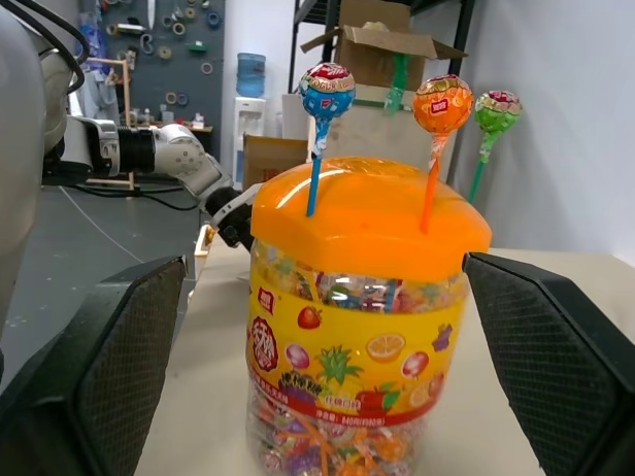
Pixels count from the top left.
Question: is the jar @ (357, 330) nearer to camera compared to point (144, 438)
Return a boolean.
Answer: false

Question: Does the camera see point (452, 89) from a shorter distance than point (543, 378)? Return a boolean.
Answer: false

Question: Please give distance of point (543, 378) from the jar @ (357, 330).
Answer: 0.144m

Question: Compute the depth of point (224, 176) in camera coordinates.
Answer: 0.529m

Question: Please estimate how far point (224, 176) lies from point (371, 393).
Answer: 0.378m

